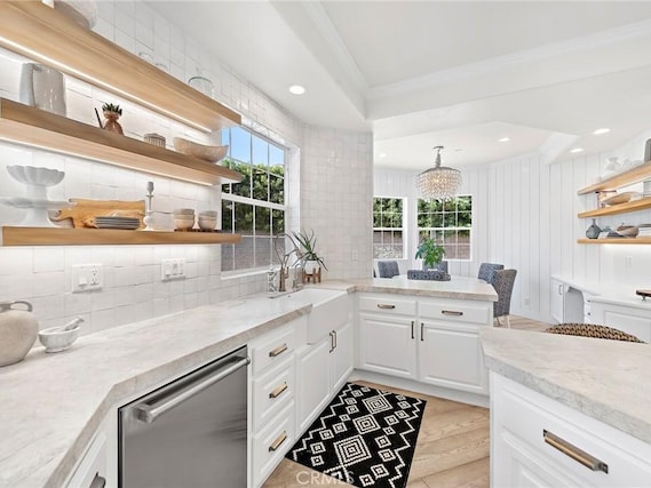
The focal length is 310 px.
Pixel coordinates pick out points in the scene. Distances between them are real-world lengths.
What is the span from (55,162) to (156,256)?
0.62 metres

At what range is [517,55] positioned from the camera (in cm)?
257

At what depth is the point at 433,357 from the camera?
2641 mm

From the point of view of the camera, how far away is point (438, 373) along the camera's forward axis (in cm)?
262

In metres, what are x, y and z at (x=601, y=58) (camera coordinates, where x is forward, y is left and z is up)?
(2.34, -2.02, 1.36)

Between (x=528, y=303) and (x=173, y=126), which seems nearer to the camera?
(x=173, y=126)

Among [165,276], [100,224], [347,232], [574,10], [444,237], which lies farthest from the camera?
[444,237]

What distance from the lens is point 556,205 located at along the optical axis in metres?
4.94

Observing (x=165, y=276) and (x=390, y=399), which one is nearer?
(x=165, y=276)

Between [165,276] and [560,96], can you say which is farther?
[560,96]

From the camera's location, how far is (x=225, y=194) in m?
2.33

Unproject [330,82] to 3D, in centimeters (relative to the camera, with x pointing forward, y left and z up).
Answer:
(244, -3, 125)

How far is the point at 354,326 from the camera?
2911 millimetres

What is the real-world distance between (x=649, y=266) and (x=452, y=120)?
2543mm

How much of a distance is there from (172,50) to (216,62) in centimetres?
38

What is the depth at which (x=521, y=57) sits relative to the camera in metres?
2.57

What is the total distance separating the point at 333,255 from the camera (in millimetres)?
3447

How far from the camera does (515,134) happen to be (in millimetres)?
4364

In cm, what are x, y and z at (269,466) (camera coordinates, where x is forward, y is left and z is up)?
(164, 30, -117)

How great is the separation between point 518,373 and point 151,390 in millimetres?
1162

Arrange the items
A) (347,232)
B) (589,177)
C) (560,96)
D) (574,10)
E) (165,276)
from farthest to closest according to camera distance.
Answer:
(589,177) → (347,232) → (560,96) → (574,10) → (165,276)

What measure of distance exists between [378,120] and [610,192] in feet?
10.8

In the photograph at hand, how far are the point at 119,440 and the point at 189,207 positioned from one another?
1.31 metres
